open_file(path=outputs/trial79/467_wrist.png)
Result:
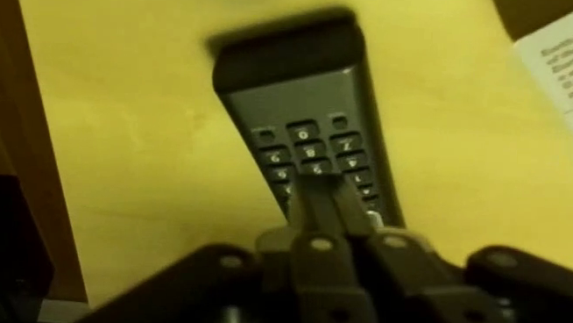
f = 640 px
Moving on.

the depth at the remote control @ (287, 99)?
about 21.3 cm
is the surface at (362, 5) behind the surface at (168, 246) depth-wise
no
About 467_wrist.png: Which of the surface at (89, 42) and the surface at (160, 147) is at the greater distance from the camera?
the surface at (160, 147)
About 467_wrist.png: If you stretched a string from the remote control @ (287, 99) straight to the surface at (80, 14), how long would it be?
about 7.8 cm
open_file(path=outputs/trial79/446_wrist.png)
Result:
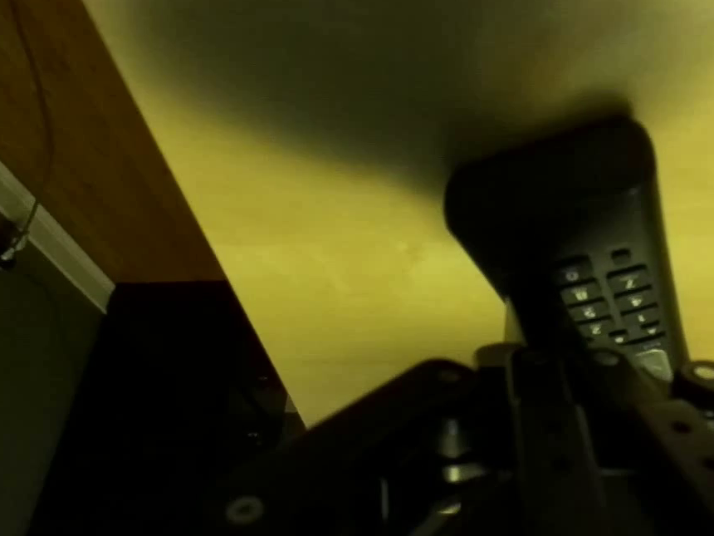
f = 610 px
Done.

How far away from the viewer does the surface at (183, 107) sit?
about 15.1 cm
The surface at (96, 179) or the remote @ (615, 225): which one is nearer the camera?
the remote @ (615, 225)
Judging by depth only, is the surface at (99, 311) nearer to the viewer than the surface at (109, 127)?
no
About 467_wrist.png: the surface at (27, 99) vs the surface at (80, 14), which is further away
the surface at (27, 99)
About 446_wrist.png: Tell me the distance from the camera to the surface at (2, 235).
about 179.3 cm
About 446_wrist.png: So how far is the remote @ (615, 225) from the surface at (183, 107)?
about 10.6 cm
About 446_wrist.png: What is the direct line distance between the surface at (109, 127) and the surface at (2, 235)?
about 49.1 cm
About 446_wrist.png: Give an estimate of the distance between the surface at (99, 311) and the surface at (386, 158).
about 227.9 cm
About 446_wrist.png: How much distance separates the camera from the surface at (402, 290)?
about 21.1 cm
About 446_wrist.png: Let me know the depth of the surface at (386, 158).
about 15.9 cm
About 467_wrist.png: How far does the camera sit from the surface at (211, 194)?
about 30.2 cm
